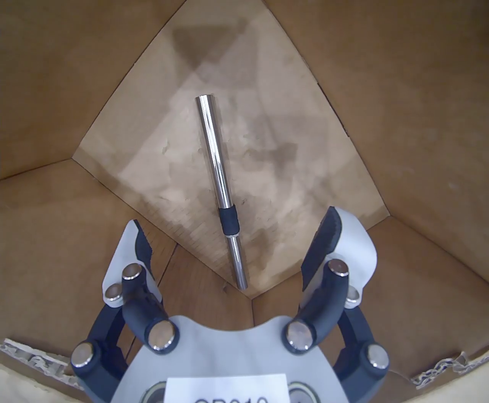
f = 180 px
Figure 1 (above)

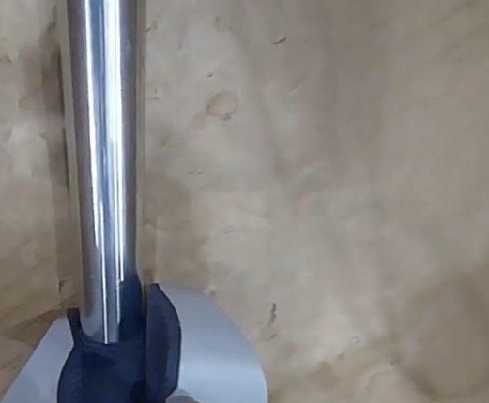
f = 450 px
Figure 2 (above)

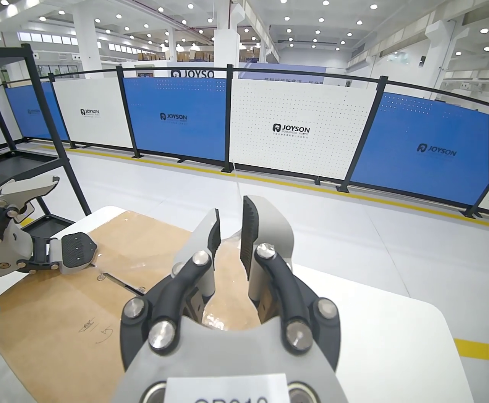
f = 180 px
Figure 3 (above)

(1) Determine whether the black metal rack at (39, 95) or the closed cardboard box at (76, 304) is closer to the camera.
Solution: The closed cardboard box.
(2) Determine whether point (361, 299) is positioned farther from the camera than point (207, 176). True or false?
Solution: False.
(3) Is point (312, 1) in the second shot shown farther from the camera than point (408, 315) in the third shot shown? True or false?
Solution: False.
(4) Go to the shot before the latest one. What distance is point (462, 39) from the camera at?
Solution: Approximately 129 millimeters.
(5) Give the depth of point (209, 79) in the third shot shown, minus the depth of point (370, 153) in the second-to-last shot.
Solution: 1918 millimeters.
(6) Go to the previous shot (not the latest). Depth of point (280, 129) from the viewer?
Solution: Approximately 123 millimeters.
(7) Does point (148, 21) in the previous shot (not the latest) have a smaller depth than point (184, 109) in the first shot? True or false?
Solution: True.
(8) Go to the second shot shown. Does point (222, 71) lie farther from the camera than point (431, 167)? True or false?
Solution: False.
